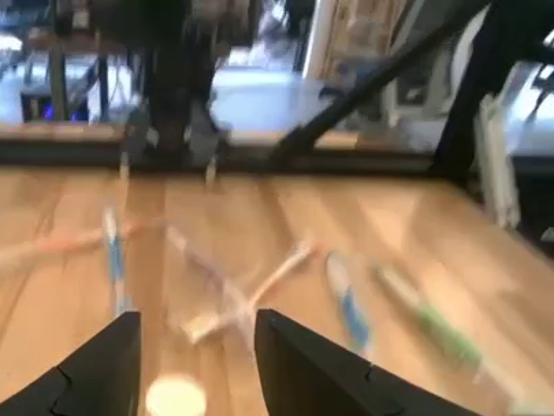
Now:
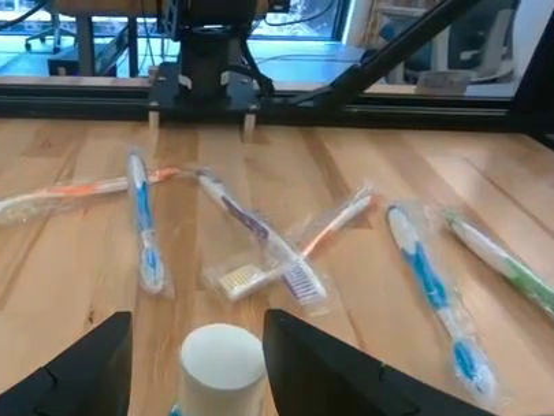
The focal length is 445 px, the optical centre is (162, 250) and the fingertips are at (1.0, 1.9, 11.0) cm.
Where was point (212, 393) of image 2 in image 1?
out of view
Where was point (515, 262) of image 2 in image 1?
[424, 305]
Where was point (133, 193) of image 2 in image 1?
[107, 246]
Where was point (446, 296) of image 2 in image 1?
[368, 336]
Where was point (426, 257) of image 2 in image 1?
[354, 301]
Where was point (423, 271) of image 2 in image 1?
[351, 314]
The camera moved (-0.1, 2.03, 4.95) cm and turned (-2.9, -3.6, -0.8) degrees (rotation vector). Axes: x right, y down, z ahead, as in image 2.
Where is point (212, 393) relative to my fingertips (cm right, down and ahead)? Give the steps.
In image 1: out of view, so can't triangulate
Depth ≈ 10.9 cm
Right of the camera = (x − centre x) × depth / focal length = (212 − 162) × 10.9 / 445 = 1.2 cm
Down from the camera = (y − centre y) × depth / focal length = (393 − 250) × 10.9 / 445 = 3.5 cm
From the fingertips = (right, down, depth) − fingertips = (1.2, 3.5, 10.9) − (1.0, 1.9, 11.0) = (0.2, 1.6, -0.1) cm
Would closing now pinch that exact spot? maybe
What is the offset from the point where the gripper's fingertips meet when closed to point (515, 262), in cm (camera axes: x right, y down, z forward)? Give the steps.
In image 1: (424, 305)
Lens distortion: small
Without the rotation = (424, 305) rotated by (2.9, 3.6, 0.8) degrees = (461, 288)
Shift in x = 461 − 515 = -54 px
Pixels from centre = 461 − 162 = 299 px
Depth = (focal length × move right − pixels from centre × move ahead) / shift = (445 × (-0.1) − 299 × 4.95) / (-54) = (-44.5 − 1480.05) / (-54) = -1524.55 / (-54) = 28.2 cm
Right of the camera ≈ 22.7 cm
Down from the camera ≈ 0.7 cm
From the fingertips = (right, down, depth) − fingertips = (22.7, 0.7, 28.2) − (1.0, 1.9, 11.0) = (21.7, -1.2, 17.2) cm
Would closing now pinch that exact spot? no
